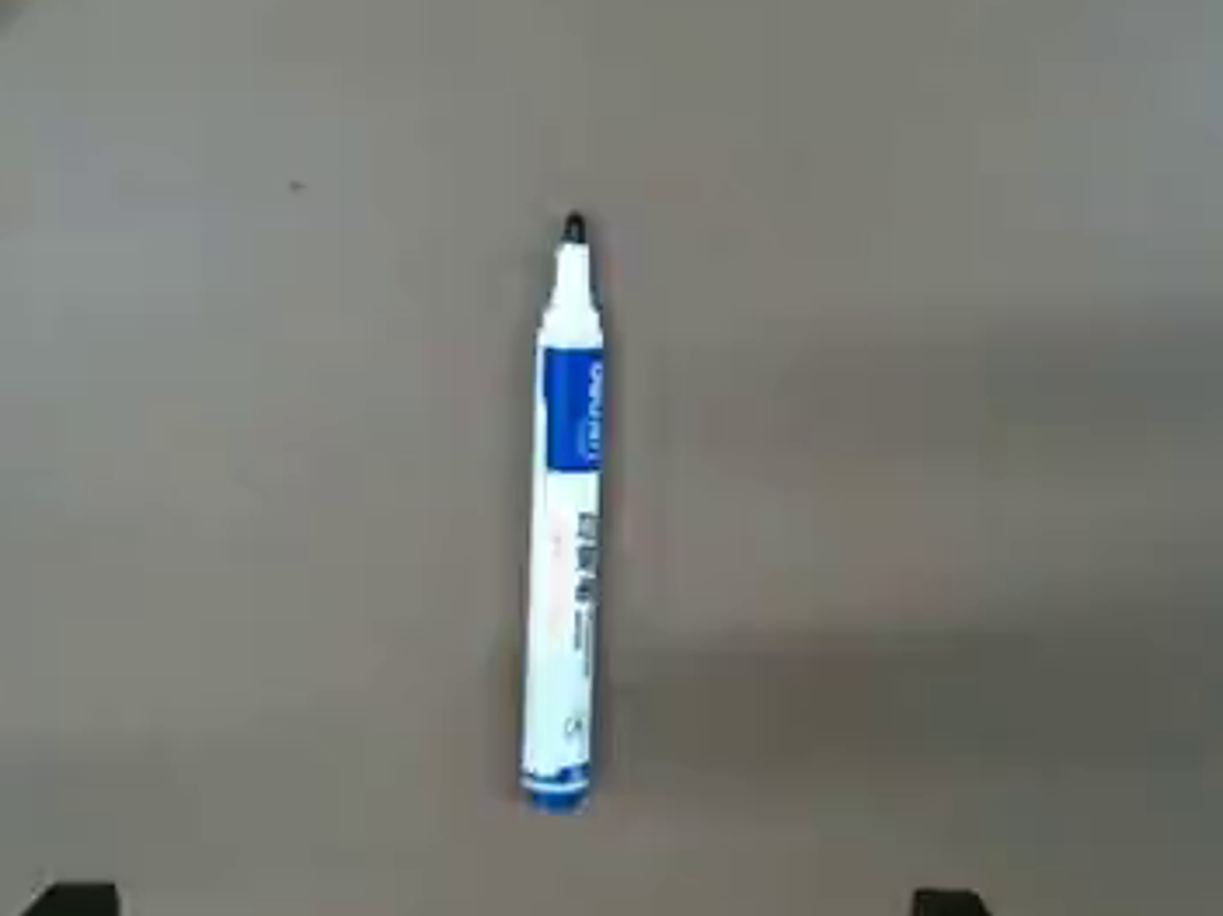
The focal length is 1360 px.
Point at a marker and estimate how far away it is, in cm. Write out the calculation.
Location: (569, 346)
Edges: (553, 810), (579, 218)
Span in the image = √((579 - 553)² + (810 - 218)²) = 593 px
Actual span ≈ 13.7 cm
Depth = focal length × actual span / span in the image = 1360 × 13.7 / 593 = 31.4 cm
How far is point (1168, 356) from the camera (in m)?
0.31
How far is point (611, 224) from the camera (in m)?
0.31
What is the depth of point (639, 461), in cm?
31.5
